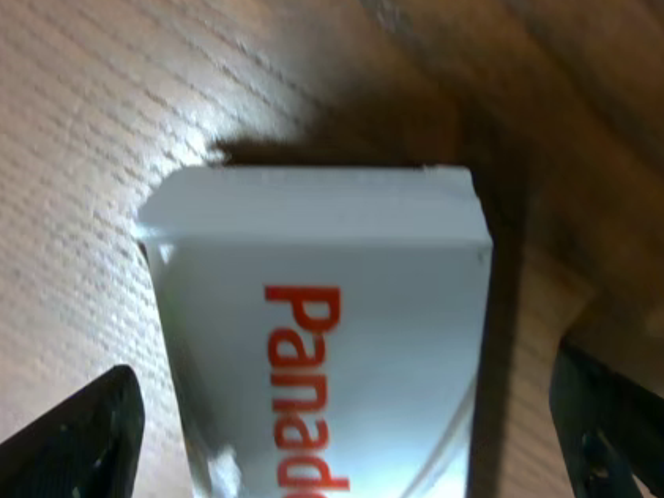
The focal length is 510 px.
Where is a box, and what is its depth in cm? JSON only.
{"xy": [322, 263], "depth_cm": 7.1}
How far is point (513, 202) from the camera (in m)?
0.088
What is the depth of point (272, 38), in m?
0.085
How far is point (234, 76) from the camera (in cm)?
8.8
